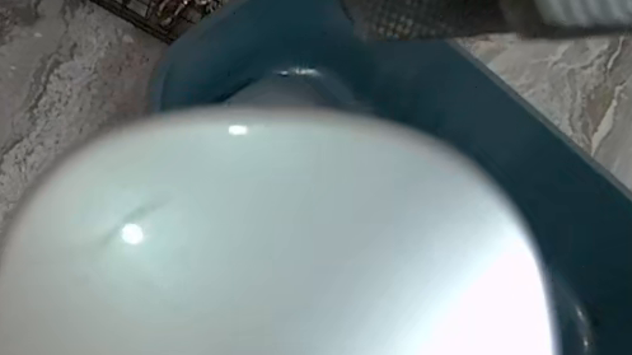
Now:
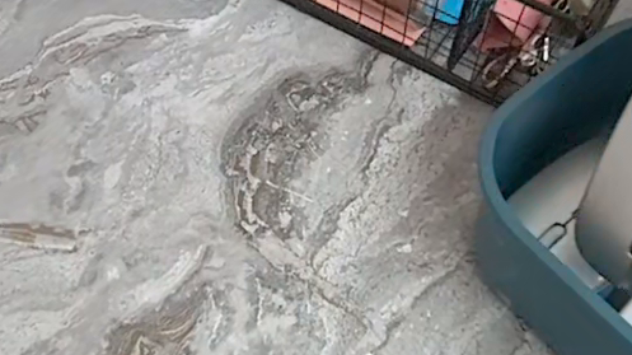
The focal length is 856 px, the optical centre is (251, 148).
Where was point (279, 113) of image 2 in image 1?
out of view
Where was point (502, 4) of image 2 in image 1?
out of view
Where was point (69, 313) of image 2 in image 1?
out of view
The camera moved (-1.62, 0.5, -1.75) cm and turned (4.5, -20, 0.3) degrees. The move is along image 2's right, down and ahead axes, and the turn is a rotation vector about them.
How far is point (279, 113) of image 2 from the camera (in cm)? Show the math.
Same point in image 1: out of view, so can't triangulate
Estimated depth ~ 45.4 cm
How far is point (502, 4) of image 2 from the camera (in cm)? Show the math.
Same point in image 1: out of view, so can't triangulate
Estimated depth ~ 45.2 cm
